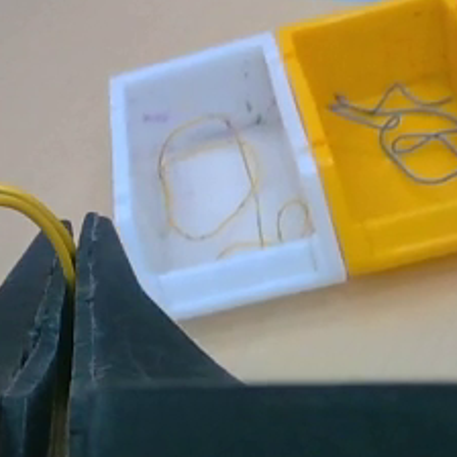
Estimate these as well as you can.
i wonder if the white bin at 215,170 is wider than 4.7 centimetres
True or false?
True.
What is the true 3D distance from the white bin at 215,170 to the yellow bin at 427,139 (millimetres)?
About 144 millimetres.
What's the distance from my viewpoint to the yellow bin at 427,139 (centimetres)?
About 52.6 centimetres.
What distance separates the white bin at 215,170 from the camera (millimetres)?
About 577 millimetres.
